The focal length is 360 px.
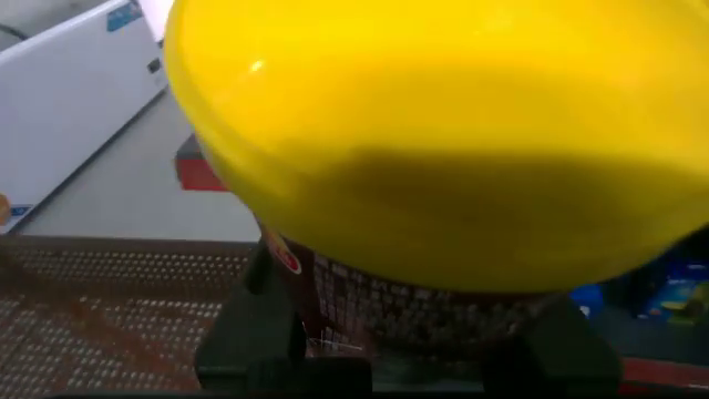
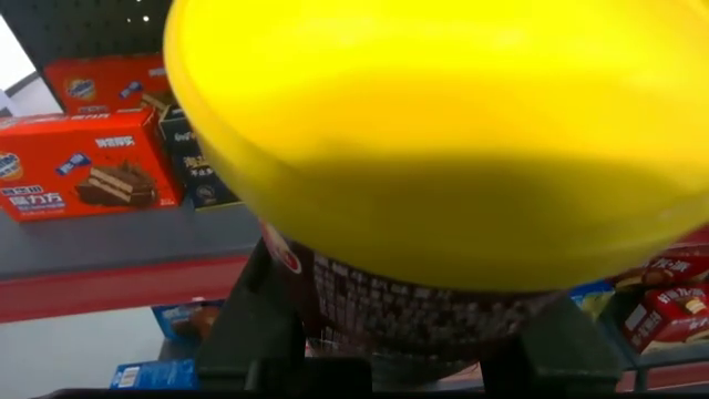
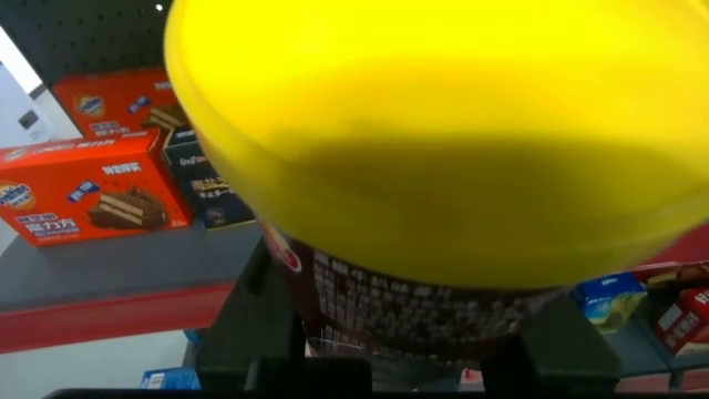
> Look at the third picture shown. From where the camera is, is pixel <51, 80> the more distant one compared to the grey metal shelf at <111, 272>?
Yes
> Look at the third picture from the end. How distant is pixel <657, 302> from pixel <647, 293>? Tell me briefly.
approx 22 mm
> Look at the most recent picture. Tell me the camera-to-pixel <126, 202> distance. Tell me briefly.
The camera is 362 mm from pixel <126, 202>.
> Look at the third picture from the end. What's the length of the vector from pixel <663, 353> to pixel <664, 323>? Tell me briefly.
Estimated: 66 mm.
